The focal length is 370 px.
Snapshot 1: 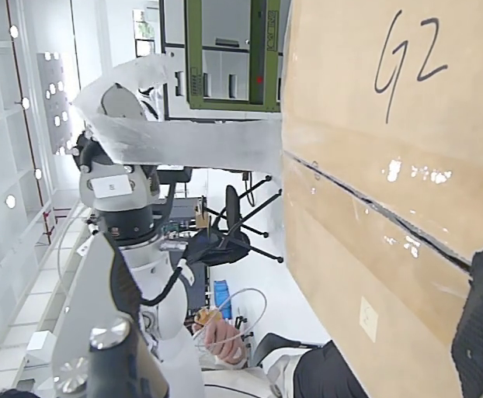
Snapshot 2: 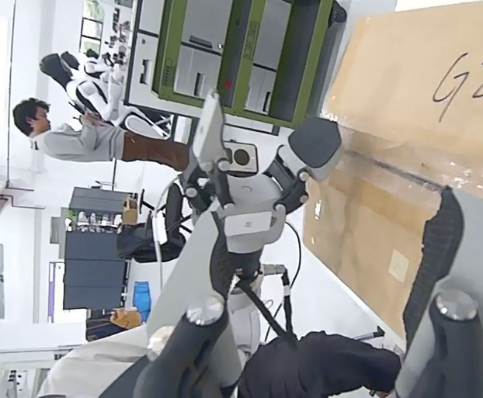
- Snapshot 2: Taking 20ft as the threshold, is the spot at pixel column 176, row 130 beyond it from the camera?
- No
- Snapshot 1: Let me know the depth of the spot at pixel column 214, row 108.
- Roughly 5.4ft from the viewpoint.
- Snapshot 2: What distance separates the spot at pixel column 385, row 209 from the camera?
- Close to 0.9ft.
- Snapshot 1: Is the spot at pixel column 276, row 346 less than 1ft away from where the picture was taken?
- No
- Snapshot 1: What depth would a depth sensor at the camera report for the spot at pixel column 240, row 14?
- Roughly 5.9ft from the viewpoint.
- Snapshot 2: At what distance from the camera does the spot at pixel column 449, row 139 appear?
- Roughly 0.7ft.
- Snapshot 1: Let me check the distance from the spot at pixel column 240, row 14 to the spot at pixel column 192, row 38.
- They're about 1.4ft apart.
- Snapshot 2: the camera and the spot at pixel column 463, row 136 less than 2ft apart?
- Yes
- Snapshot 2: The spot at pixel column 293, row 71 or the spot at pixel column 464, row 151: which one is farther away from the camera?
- The spot at pixel column 293, row 71 lies farther out.
